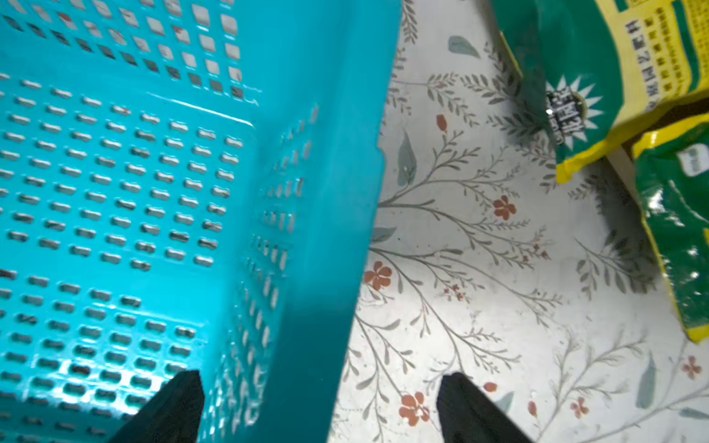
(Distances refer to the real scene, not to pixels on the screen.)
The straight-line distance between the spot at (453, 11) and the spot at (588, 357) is 8.7 in.
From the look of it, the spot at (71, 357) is 5.5 in from the camera.
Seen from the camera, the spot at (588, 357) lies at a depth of 8.4 in.
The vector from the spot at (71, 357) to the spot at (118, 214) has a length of 2.7 in.
